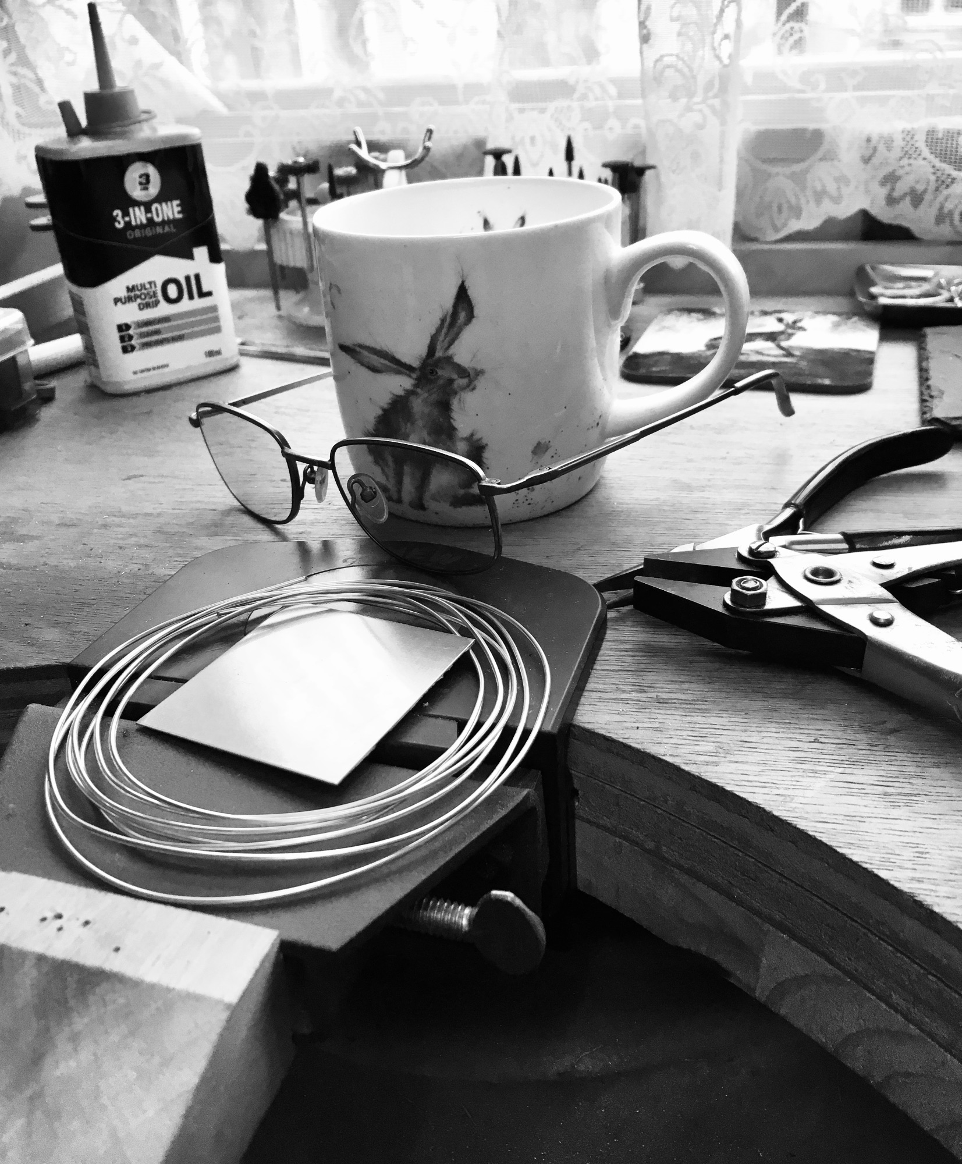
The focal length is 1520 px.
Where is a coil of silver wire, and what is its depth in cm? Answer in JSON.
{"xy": [300, 834], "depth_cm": 33.6}
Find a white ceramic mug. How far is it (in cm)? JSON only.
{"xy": [499, 327], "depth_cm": 40.9}
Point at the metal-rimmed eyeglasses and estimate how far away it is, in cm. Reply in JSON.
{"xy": [398, 481], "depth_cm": 43.4}
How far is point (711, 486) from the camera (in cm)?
45.9
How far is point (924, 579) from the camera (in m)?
0.381
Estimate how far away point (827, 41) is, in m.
0.578
